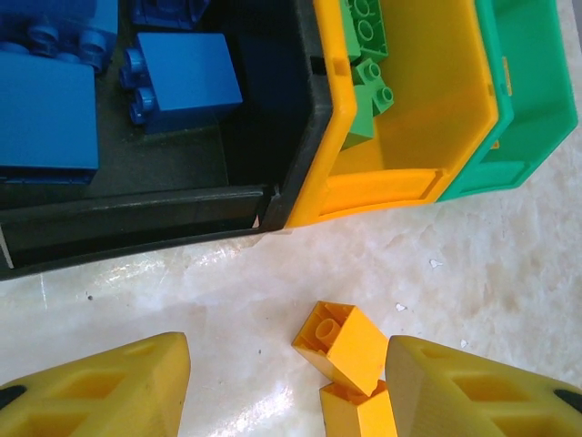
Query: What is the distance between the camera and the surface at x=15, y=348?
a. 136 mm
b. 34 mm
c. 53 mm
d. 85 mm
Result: a
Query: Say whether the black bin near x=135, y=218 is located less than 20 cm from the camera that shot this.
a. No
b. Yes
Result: b
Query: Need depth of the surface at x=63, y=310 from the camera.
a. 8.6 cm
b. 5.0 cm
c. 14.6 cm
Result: c
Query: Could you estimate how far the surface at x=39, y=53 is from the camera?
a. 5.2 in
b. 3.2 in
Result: a
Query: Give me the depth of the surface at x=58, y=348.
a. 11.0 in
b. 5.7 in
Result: b
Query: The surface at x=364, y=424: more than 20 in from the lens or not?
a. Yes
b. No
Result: b
